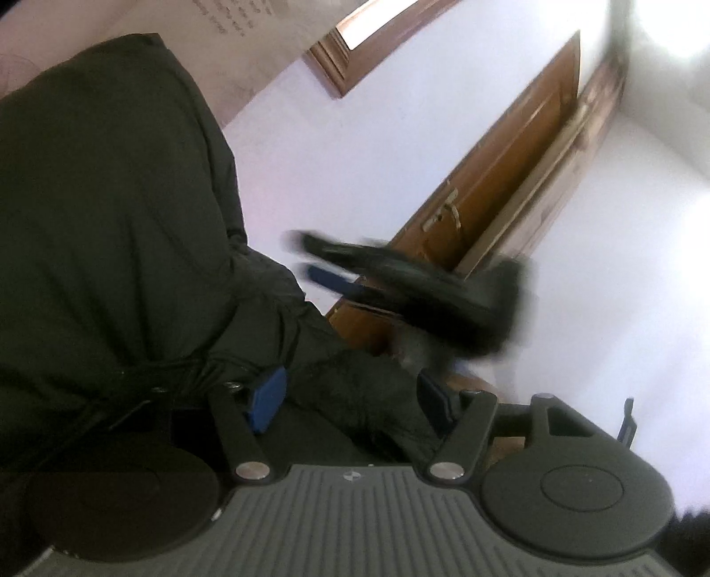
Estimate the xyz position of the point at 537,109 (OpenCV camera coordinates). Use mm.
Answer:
(738, -758, 1042)

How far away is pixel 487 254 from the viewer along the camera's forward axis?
4.128 ft

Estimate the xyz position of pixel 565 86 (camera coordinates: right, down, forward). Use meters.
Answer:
(0.962, -0.963, 1.065)

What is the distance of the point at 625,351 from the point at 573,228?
2.196ft

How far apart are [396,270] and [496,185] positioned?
120.5 cm

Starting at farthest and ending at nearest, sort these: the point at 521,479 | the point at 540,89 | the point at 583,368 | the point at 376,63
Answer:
the point at 583,368, the point at 540,89, the point at 376,63, the point at 521,479

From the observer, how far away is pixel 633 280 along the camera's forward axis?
4.034 ft

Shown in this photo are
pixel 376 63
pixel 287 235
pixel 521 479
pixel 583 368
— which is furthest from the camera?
pixel 583 368

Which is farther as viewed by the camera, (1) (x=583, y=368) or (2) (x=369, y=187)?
(1) (x=583, y=368)

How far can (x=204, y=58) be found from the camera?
0.310 metres

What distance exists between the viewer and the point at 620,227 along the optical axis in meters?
1.318

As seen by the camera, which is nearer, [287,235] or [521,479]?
[521,479]

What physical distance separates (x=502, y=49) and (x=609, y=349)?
1309mm

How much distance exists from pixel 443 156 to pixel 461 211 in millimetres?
322

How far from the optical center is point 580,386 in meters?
1.198

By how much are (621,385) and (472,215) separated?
1.055m

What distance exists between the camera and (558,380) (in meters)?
1.238

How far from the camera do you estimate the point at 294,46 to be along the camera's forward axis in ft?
1.253

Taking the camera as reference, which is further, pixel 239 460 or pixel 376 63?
pixel 376 63

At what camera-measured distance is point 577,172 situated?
1.326m

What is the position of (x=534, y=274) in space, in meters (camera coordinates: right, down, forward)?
(0.843, -0.105, 1.411)

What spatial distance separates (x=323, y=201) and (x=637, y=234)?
5.512ft

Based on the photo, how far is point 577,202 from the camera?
1.429 metres
